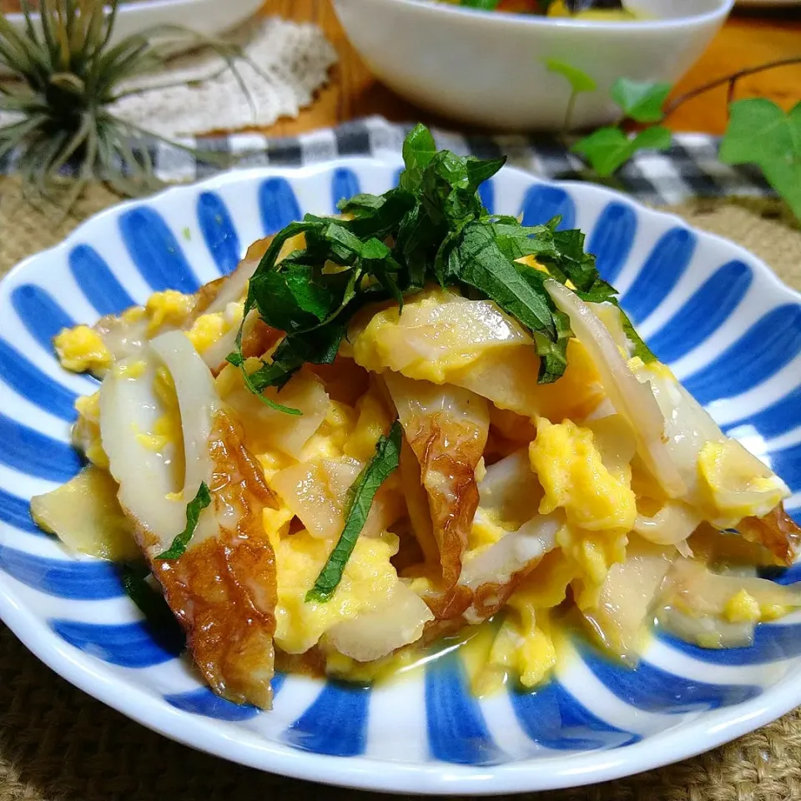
What's the range from the camera to the white lace doily, in meters? No need to be exact. Number only.
0.40
quick check: the gingham checkered cloth or the green herb garnish @ (x=411, y=262) closer to cam?
green herb garnish
Which has the larger depth value, point (x=769, y=18) or the scrambled egg piece @ (x=347, y=596)?
point (x=769, y=18)
Are the camera and point (x=78, y=61) separated by more than 0.71 meters? Write 1 for yes and 0 for no.
0
Give the 3D distance separating the green herb garnish @ (x=411, y=262) and the gingham checkered cloth @ (x=522, y=150). I need it in meters. No need to be exact. Number only.
0.19
please estimate depth for point (x=445, y=360)
I need it in meters. No need to be exact. Number only.
0.20
Guess how far point (x=355, y=296) is from the lens. I need it in meters. No need to be exact. Number only.
0.21
